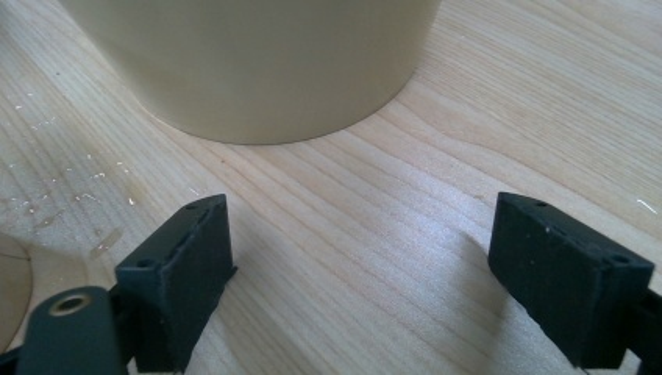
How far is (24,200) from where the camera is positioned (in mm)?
113

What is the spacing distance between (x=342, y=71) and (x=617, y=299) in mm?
83

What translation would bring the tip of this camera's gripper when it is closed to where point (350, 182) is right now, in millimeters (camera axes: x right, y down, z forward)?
(-2, -8, 3)

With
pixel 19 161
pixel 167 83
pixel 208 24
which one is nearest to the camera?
pixel 208 24

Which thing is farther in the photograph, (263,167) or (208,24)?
(263,167)

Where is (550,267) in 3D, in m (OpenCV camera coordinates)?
(0.044, 0.016, 0.068)

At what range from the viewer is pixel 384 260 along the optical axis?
0.335 feet

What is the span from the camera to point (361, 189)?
11.4cm

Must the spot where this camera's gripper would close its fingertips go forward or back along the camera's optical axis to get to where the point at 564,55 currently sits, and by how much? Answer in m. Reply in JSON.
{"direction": "forward", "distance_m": 0.032}

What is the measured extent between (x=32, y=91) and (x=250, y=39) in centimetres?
11.6

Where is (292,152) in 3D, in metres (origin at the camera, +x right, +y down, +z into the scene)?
(-0.013, -0.012, 0.122)

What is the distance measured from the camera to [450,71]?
14.1cm

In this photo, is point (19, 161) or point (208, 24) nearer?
point (208, 24)

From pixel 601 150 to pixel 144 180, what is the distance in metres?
0.16

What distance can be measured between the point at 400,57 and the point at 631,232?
92mm

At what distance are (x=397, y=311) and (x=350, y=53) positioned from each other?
0.242ft

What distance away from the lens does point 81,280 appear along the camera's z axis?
3.93 inches

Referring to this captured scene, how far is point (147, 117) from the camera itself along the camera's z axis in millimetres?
130

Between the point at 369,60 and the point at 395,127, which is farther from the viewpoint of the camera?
the point at 395,127

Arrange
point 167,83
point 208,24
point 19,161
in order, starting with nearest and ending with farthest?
1. point 208,24
2. point 167,83
3. point 19,161

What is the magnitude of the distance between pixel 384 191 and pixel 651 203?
0.09 meters

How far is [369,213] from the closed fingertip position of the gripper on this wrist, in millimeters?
5

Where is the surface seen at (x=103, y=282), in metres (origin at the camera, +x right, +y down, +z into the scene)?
(-0.067, 0.028, 0.099)

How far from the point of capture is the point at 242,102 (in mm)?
102

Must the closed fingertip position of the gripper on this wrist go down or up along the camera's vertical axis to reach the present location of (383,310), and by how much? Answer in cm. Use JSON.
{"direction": "down", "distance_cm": 2.8}

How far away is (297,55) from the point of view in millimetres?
90

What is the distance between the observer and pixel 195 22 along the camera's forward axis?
0.256 ft
